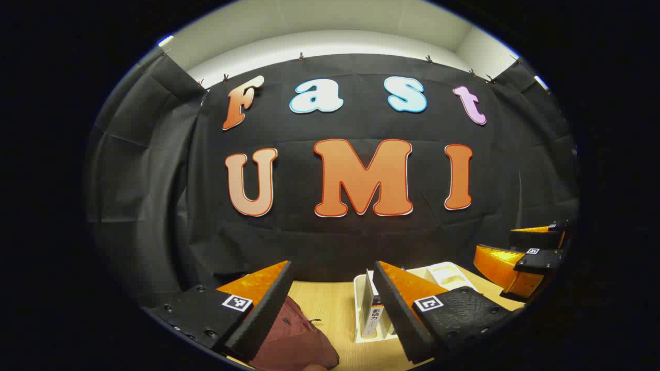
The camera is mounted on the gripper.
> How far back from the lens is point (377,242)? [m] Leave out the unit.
0.607
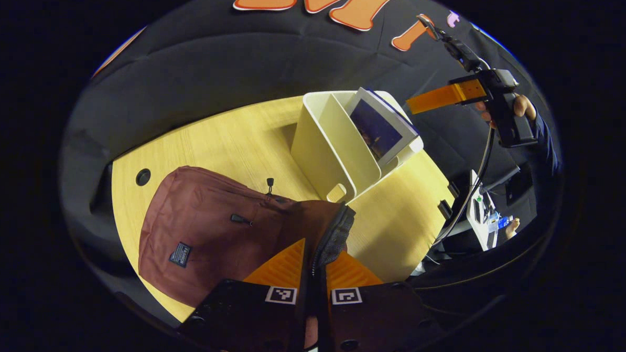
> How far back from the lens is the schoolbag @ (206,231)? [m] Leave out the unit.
0.221
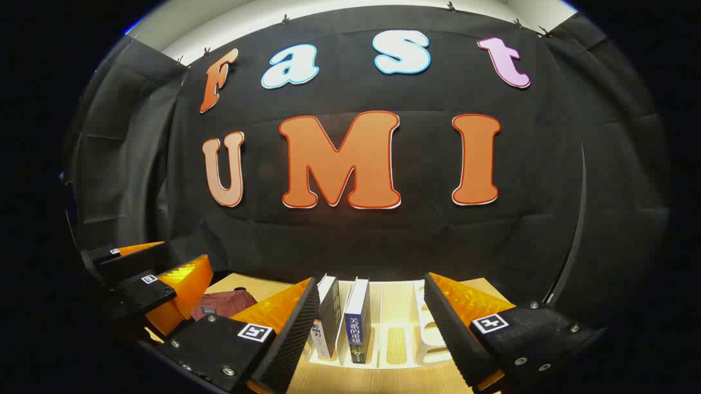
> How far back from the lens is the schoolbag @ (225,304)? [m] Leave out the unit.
0.452
